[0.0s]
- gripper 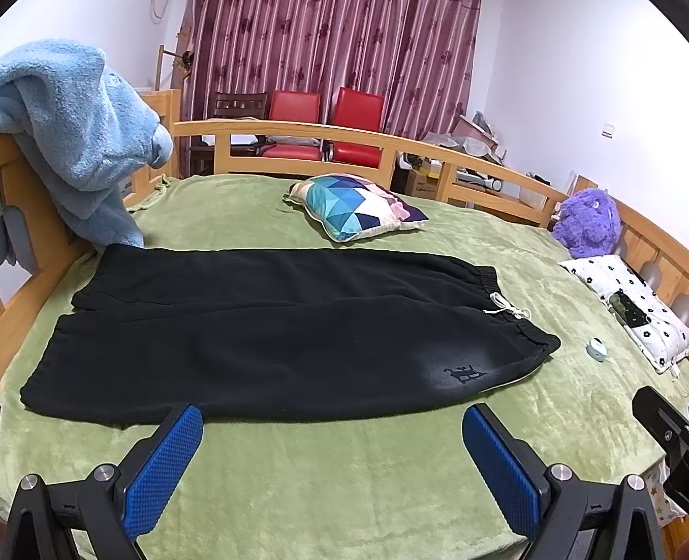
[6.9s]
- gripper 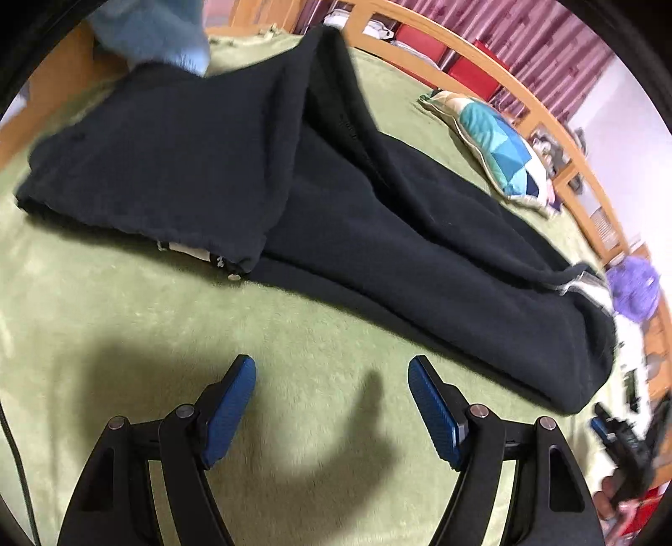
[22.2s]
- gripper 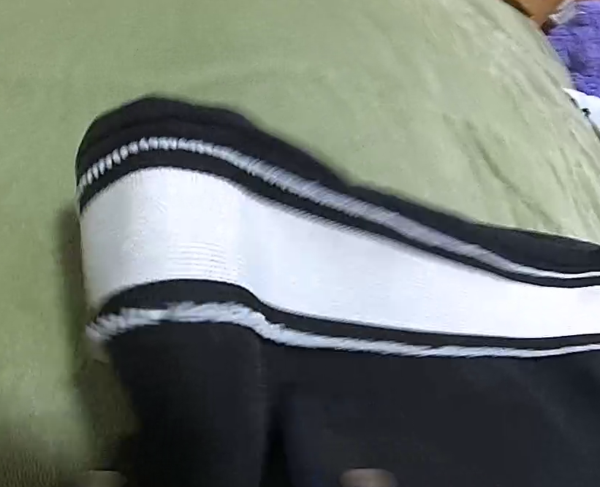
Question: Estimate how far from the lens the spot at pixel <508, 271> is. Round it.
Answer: Approx. 0.2 meters.

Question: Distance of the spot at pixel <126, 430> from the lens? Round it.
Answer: Approx. 0.1 meters.

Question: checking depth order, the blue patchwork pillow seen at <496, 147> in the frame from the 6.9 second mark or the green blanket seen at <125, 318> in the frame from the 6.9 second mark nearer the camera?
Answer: The green blanket.

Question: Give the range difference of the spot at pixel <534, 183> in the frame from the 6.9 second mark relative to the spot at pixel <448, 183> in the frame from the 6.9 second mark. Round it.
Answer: Approx. 0.1 meters.

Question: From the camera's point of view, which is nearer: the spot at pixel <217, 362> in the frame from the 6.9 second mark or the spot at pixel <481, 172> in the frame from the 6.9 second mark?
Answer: The spot at pixel <217, 362> in the frame from the 6.9 second mark.

